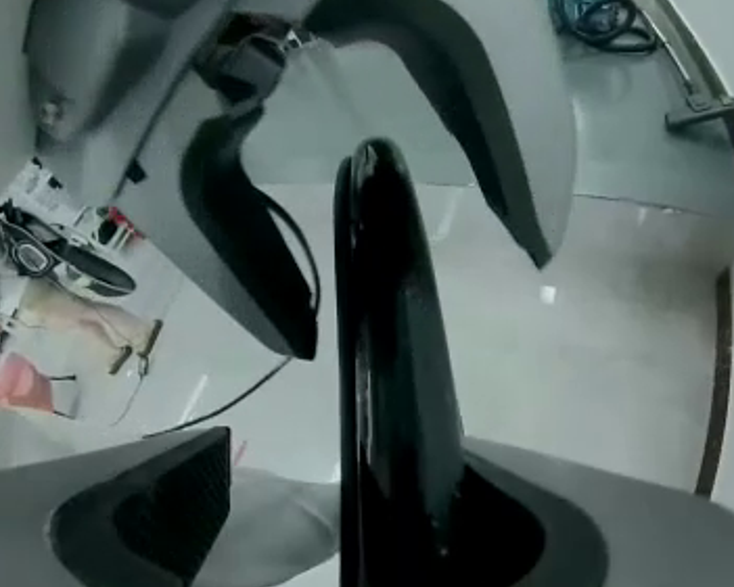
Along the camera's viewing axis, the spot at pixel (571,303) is 930 millimeters out.
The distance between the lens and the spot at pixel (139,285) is 2120 millimeters.
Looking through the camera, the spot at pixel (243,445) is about 1147 millimeters away.
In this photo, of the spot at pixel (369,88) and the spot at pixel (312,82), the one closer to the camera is the spot at pixel (369,88).
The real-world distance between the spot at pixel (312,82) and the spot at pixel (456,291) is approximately 1657 millimeters.
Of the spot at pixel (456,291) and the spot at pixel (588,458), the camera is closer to the spot at pixel (588,458).
